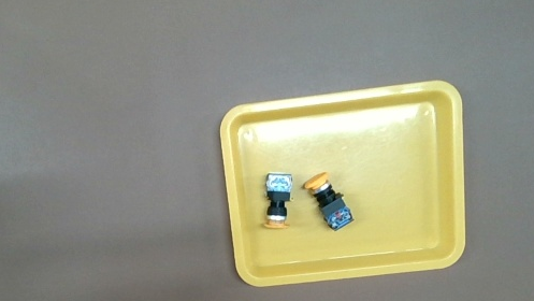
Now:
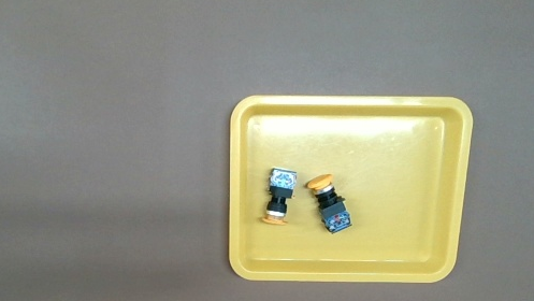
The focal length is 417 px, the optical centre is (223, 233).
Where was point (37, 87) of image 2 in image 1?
[32, 125]
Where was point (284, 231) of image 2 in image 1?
[287, 234]
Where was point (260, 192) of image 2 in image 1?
[259, 199]
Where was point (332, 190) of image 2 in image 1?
[329, 188]
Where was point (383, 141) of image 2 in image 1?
[374, 133]
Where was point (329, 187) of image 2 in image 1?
[326, 185]
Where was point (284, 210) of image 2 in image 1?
[284, 213]
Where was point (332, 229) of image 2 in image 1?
[335, 226]
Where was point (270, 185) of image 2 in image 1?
[267, 190]
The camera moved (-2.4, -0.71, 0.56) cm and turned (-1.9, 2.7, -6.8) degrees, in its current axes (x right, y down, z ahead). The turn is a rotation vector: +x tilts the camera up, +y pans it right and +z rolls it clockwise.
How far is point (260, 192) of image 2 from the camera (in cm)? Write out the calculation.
Same point in image 1: (259, 199)
Lens distortion: small
Corrected for the turn = (259, 199) rotated by (1.9, -2.7, 6.8) degrees = (244, 189)
Shift in x = 244 - 260 = -16 px
Pixels from centre = 244 - 223 = 21 px
Depth = (focal length × move right - pixels from centre × move ahead) / shift = (417 × (-2.4) - 21 × 0.56) / (-16) = (-1000.8 - 11.76) / (-16) = -1012.56 / (-16) = 63.3 cm
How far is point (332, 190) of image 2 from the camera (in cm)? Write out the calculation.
Same point in image 1: (329, 188)
Lens distortion: small
Corrected for the turn = (329, 188) rotated by (1.9, -2.7, 6.8) degrees = (314, 186)
Shift in x = 314 - 332 = -18 px
Pixels from centre = 314 - 223 = 91 px
Depth = (focal length × move right - pixels from centre × move ahead) / shift = (417 × (-2.4) - 91 × 0.56) / (-18) = (-1000.8 - 50.96) / (-18) = -1051.76 / (-18) = 58.4 cm
